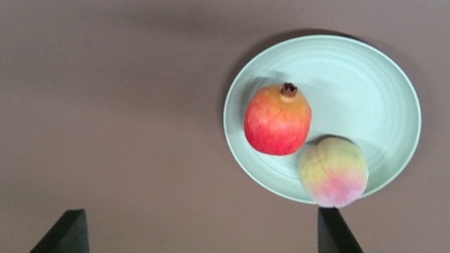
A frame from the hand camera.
From the fingertips, the distance to the plate located at 370,99 comes to 33.9 centimetres.
